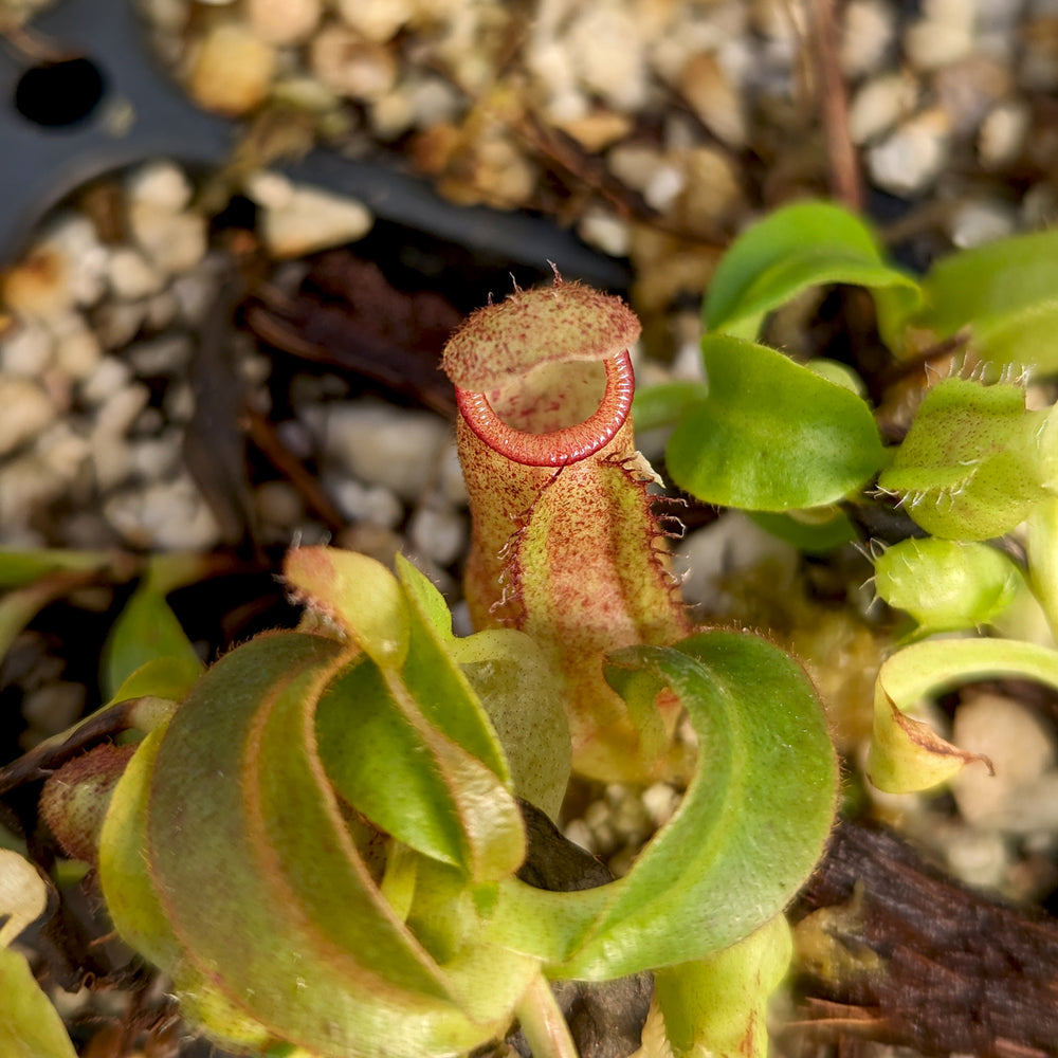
### Looking at this photo, what's the depth of the pale pebble at (385,444)?
Approximately 0.116 meters

